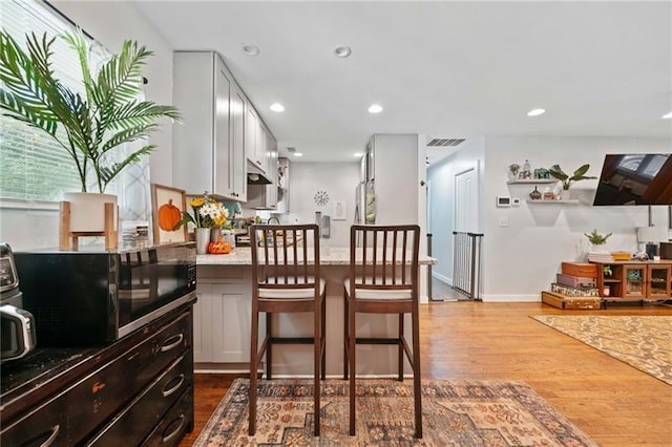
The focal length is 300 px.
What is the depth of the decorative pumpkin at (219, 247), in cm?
242.2
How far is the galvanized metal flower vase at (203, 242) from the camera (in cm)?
239.8
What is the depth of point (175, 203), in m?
1.958
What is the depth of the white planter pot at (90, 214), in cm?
116.7
